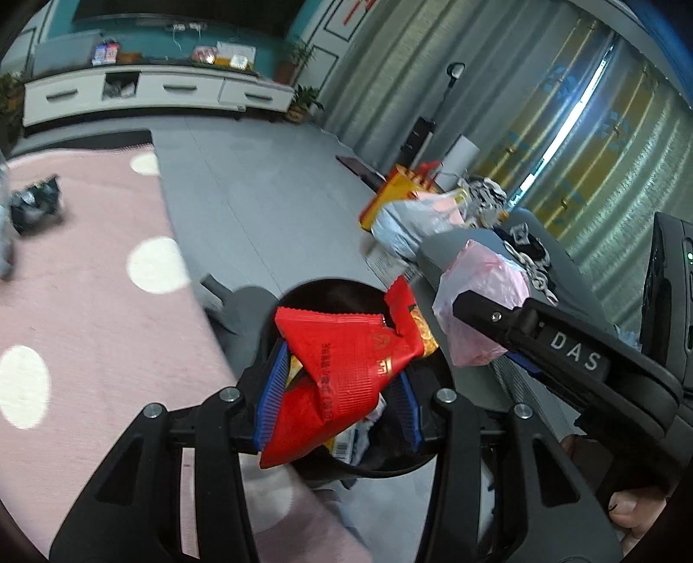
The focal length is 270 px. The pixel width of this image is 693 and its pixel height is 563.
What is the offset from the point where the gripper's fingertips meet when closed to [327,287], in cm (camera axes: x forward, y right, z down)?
(17.2, -1.0, -2.6)

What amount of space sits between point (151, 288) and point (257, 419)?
0.189 m

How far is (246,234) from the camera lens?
0.911 meters

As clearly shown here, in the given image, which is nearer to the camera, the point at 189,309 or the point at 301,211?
the point at 189,309

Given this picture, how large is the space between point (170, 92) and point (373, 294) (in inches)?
70.82

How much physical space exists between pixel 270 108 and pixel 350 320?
7.054 ft

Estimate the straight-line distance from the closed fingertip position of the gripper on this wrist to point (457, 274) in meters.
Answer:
0.095

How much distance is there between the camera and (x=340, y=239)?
3.799ft

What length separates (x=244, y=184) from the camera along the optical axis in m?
1.118

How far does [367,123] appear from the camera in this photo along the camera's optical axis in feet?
6.756

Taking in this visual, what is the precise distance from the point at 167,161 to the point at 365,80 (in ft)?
6.178

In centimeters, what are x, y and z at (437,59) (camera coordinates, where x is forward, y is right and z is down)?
(142.6, 77.7, -169.8)

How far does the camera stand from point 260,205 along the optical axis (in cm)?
106.0

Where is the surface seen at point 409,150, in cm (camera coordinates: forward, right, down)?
(156.4, 47.8, -84.7)

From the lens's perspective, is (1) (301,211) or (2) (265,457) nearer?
(2) (265,457)

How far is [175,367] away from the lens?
16.3 cm

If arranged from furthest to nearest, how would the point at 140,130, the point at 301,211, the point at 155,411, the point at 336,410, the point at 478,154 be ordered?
the point at 478,154
the point at 301,211
the point at 140,130
the point at 336,410
the point at 155,411

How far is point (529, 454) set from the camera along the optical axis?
1.71 inches

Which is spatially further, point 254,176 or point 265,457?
point 254,176

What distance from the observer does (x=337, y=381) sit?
0.089 metres

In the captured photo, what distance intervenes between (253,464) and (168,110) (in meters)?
1.961

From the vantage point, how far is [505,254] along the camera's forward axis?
872 millimetres

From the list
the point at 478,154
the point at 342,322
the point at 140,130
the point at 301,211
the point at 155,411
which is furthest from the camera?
the point at 478,154

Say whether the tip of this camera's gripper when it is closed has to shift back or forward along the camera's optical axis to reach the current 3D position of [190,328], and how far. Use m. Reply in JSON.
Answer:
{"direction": "forward", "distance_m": 0.060}

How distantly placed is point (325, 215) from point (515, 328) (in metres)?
1.196

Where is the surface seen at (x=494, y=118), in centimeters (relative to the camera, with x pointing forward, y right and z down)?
(131.9, 106.2, -108.4)

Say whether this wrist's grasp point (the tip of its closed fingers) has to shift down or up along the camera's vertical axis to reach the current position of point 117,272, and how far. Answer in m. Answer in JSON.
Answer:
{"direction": "up", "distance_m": 0.041}
